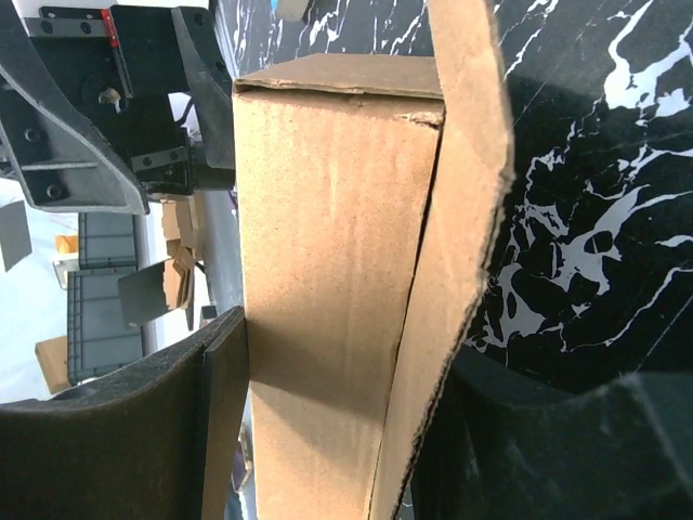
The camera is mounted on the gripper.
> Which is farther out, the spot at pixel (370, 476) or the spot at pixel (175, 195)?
The spot at pixel (175, 195).
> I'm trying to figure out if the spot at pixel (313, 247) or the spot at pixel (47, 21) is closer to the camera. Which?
The spot at pixel (313, 247).
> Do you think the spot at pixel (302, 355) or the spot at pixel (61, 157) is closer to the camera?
The spot at pixel (302, 355).
